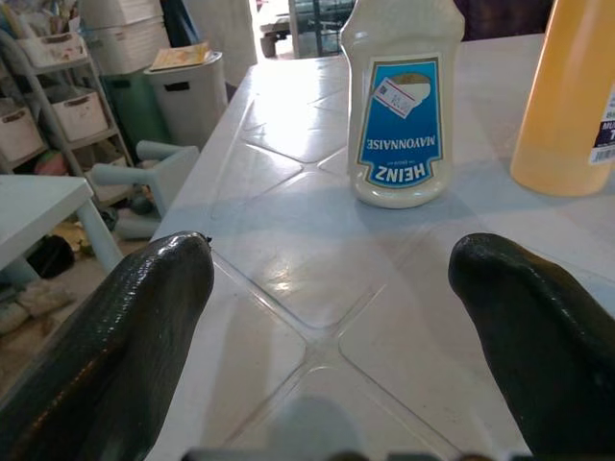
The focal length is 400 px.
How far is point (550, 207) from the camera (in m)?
0.214
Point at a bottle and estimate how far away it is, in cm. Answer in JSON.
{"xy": [400, 43], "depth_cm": 18.1}
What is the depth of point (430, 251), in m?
0.193
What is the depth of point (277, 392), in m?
0.138
